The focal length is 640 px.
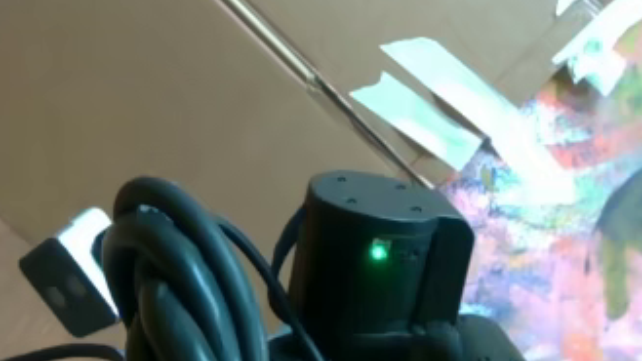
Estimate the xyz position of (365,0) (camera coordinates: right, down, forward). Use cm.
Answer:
(5.3, -22.1, 80.7)

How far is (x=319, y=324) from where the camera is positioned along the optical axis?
0.267 meters

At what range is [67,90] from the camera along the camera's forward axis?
81.0cm

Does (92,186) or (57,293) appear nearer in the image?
(57,293)

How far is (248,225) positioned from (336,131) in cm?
17.5

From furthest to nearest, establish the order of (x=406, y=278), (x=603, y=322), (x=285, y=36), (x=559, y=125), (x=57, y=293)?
(x=603, y=322)
(x=559, y=125)
(x=285, y=36)
(x=406, y=278)
(x=57, y=293)

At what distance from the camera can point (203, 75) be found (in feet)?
2.680

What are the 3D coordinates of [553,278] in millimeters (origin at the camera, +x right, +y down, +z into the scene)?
(326, 139, 921)

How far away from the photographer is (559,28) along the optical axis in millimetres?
828

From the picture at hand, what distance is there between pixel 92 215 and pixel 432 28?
66.3cm

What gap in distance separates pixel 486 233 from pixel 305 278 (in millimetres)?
674

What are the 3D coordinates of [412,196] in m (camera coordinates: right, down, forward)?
(0.039, 0.007, 0.283)

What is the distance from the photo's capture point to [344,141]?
850 millimetres

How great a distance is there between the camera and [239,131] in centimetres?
83.8

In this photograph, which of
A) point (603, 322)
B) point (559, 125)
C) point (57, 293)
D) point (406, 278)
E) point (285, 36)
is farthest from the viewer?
point (603, 322)

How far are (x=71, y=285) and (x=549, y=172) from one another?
0.762 m

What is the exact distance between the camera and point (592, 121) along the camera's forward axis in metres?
0.866

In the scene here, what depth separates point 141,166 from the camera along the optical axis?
2.756 feet

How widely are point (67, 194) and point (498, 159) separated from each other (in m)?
0.585

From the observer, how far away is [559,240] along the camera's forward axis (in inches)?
35.72

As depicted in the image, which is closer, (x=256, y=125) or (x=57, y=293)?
(x=57, y=293)

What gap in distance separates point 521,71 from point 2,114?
678 millimetres
